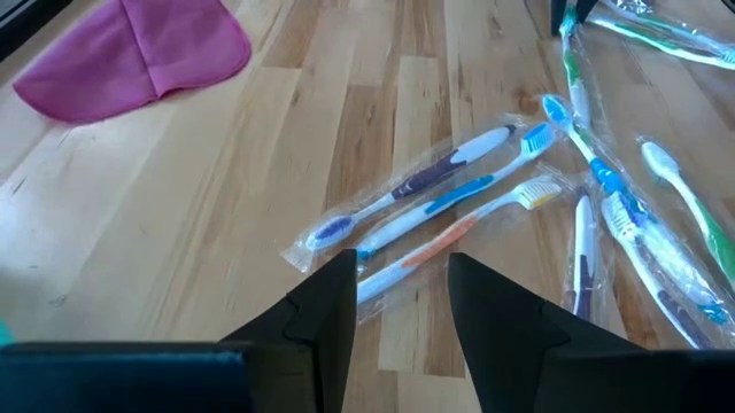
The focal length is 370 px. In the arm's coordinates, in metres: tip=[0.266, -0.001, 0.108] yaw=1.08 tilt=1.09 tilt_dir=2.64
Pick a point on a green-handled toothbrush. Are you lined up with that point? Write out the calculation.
Green-handled toothbrush: at (662, 162)
Where the gripper would land, going straight down: (387, 383)
Gap right in the picture ≈ 0.191 m
Gap up in the picture ≈ 0.134 m
Picture right, in the arm's axes = (cos(yaw), sin(yaw)) = (cos(1.08), sin(1.08)) = (0.471, 0.882)
Picture up, in the arm's axes = (-sin(yaw), cos(yaw)) = (-0.882, 0.471)
Move = gap right * picture right + gap up * picture up = 0.191 * (0.471, 0.882) + 0.134 * (-0.882, 0.471) = (-0.028, 0.232) m
New position = tip + move = (0.266, -0.001) + (-0.028, 0.232) = (0.238, 0.231) m
Distance to move = sqrt((-0.028)^2 + 0.232^2) = 0.234 m
Lined up (within 0.02 m)? 0.234 >= 0.02, so no
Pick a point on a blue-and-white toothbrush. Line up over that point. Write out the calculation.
Blue-and-white toothbrush: at (540, 138)
Where the gripper would land, going straight down: (387, 383)
Gap right in the picture ≈ 0.120 m
Gap up in the picture ≈ 0.168 m
Picture right, in the arm's axes = (cos(yaw), sin(yaw)) = (cos(1.08), sin(1.08)) = (0.471, 0.882)
Picture up, in the arm's axes = (-sin(yaw), cos(yaw)) = (-0.882, 0.471)
Move = gap right * picture right + gap up * picture up = 0.120 * (0.471, 0.882) + 0.168 * (-0.882, 0.471) = (-0.092, 0.185) m
New position = tip + move = (0.266, -0.001) + (-0.092, 0.185) = (0.174, 0.184) m
Distance to move = sqrt((-0.092)^2 + 0.185^2) = 0.207 m
Lined up before the move (within 0.02 m)? 0.207 >= 0.02, so no
